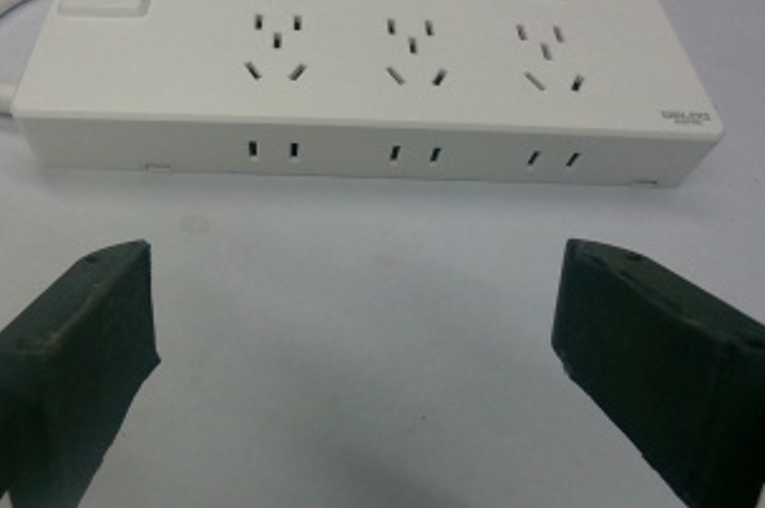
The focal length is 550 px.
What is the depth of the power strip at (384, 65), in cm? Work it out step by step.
Real span ≈ 20.8 cm
Edge pixels: (33, 54), (696, 75)
Span in the image = √((696 − 33)² + (75 − 54)²) = 663 px
Depth = focal length × real span ÷ span in the image = 550 × 20.8 ÷ 663 = 17.3 cm
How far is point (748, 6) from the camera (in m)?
0.231
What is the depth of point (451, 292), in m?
0.156
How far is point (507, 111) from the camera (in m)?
0.161
